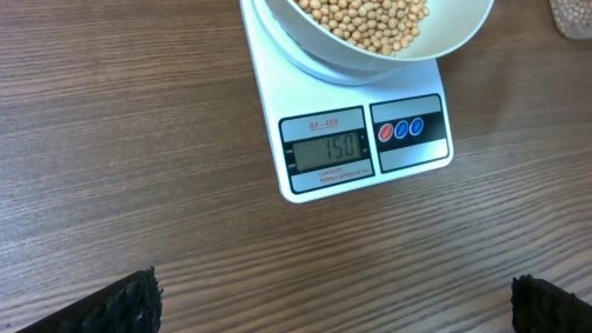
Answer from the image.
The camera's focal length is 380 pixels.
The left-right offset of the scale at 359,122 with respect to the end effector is 0.01 m right.
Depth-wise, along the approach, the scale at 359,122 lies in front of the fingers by 0.21 m.
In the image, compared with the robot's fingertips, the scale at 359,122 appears higher.
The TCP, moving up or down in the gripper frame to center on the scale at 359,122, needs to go 0.03 m down.
